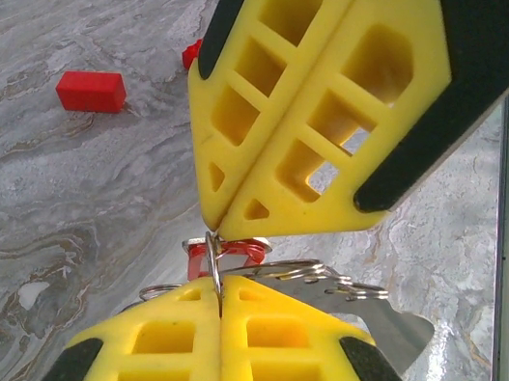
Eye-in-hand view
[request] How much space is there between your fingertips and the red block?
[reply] Approx. 31.6 centimeters
